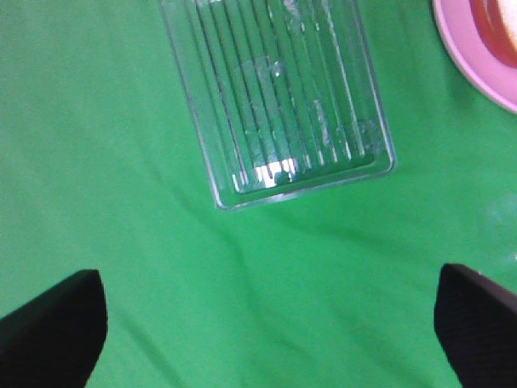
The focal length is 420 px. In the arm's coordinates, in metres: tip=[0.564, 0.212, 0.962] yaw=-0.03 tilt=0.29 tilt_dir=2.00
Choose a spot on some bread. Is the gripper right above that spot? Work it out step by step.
Bread: pixel (509, 25)
Going straight down, the gripper lands at: (301, 195)
Error right in the picture ~ 0.141 m
Error up in the picture ~ 0.127 m
Picture right, in the arm's axes = (cos(yaw), sin(yaw)) = (cos(-0.03), sin(-0.03)) = (1.000, -0.030)
Picture up, in the arm's axes = (-sin(yaw), cos(yaw)) = (0.030, 1.000)
Move = error right * picture right + error up * picture up = 0.141 * (1.000, -0.030) + 0.127 * (0.030, 1.000) = (0.145, 0.123) m
New position = tip + move = (0.564, 0.212) + (0.145, 0.123) = (0.709, 0.335) m
Distance to move = sqrt(0.145**2 + 0.123**2) = 0.190 m
Lined up (within 0.02 m)? 0.190 >= 0.02, so no
